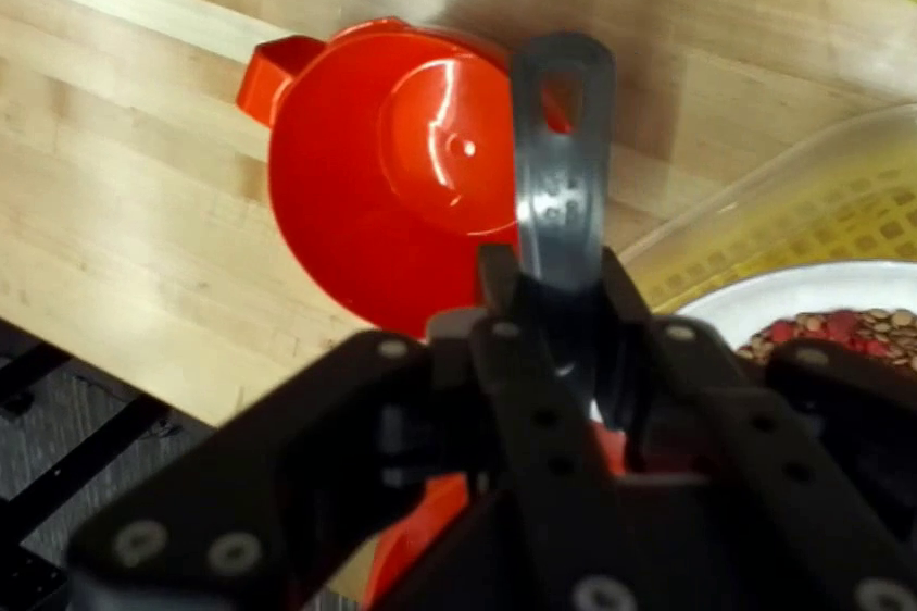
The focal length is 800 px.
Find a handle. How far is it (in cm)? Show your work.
Pixel: (561, 158)
Endpoints: (563, 33), (563, 290)
Size in pixels = 290 - 33 = 257 px
Real size ≈ 5.0 cm
Depth = focal length * real size / size in pixels = 800 * 5.0 / 257 = 15.6 cm
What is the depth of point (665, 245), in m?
0.376
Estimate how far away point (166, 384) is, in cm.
53.7
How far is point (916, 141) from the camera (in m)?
0.320
